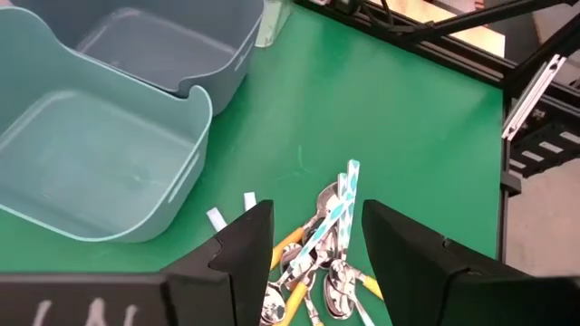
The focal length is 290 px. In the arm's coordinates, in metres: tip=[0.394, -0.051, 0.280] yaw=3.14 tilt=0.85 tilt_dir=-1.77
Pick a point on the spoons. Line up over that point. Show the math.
Spoons: pixel (319, 237)
Going straight down, the gripper lands at: (252, 285)
Gap right in the image: about 0.077 m
Gap up in the image: about 0.053 m
Image right, in the arm's axes = (cos(yaw), sin(yaw)) = (cos(3.14), sin(3.14)) = (-1.000, 0.002)
Image up, in the arm's axes = (-sin(yaw), cos(yaw)) = (-0.002, -1.000)
Move = gap right * image right + gap up * image up = 0.077 * (-1.000, 0.002) + 0.053 * (-0.002, -1.000) = (-0.077, -0.053) m
Goal = tip + move = (0.394, -0.051) + (-0.077, -0.053) = (0.317, -0.104) m
Length of the move = sqrt((-0.077)^2 + (-0.053)^2) = 0.093 m
Lined up to begin with (within 0.02 m)? 0.093 >= 0.02, so no
